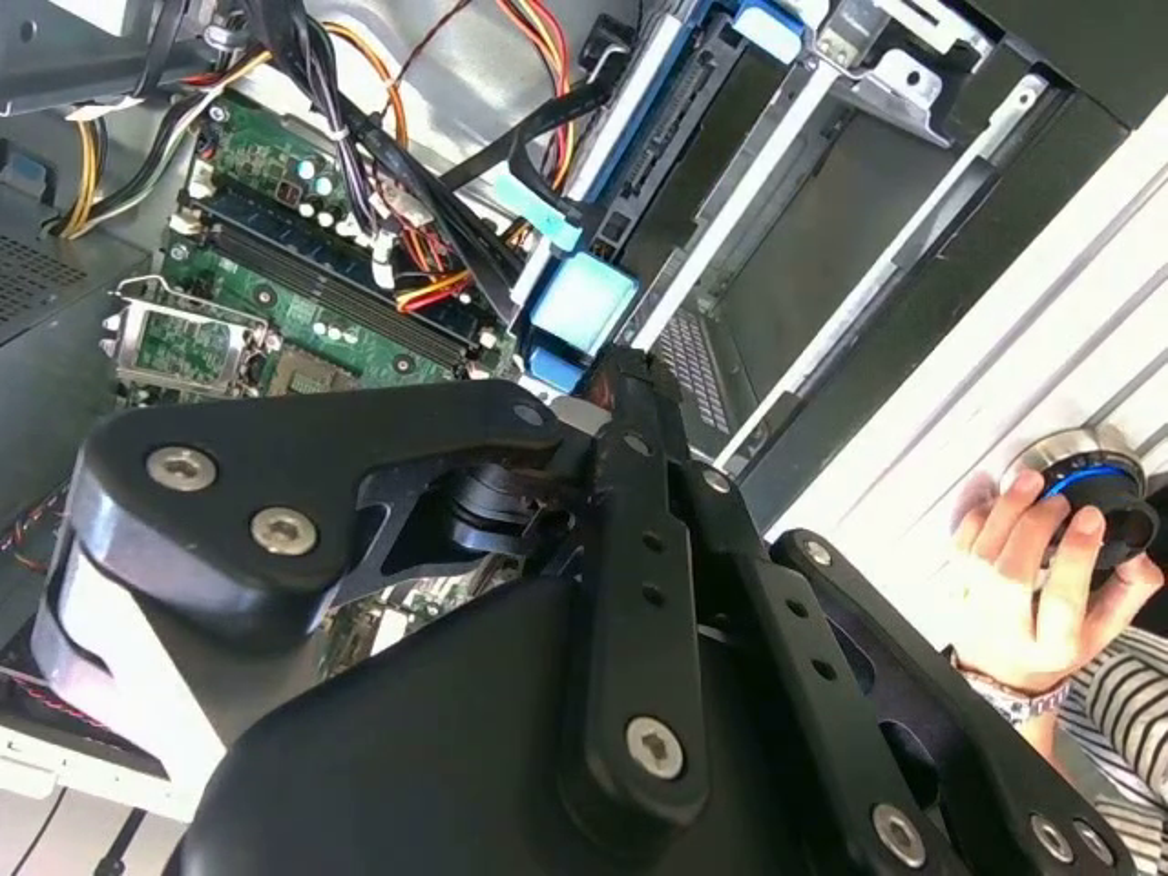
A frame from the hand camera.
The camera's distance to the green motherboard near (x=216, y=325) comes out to 368 mm.
